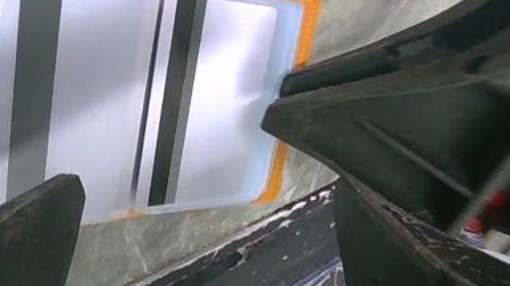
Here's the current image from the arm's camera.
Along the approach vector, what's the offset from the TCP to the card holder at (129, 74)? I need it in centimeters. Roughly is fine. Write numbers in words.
Six centimetres
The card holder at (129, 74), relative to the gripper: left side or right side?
Left
